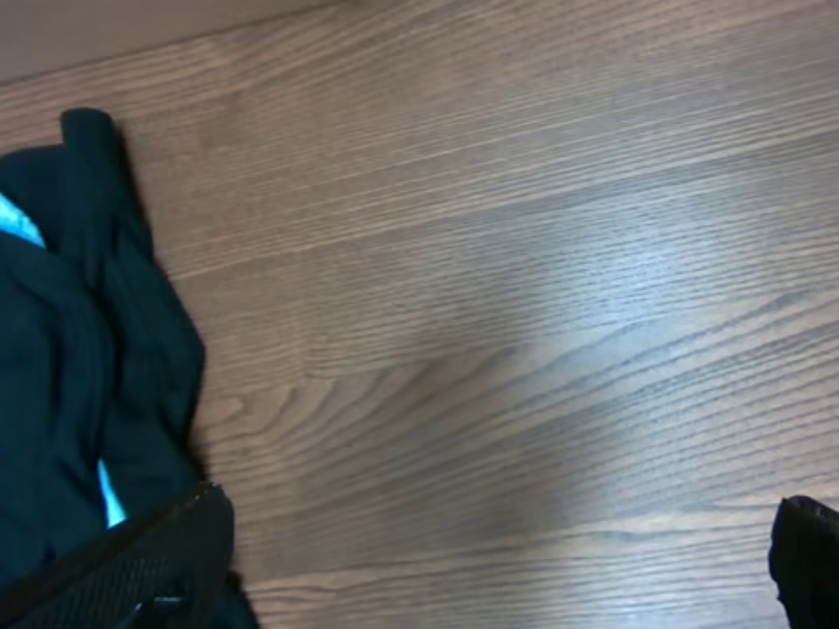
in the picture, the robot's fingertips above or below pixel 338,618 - Above.
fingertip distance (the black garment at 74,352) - 369 millimetres.
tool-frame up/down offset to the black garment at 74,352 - Down: 102 millimetres.
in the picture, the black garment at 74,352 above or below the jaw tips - Above.
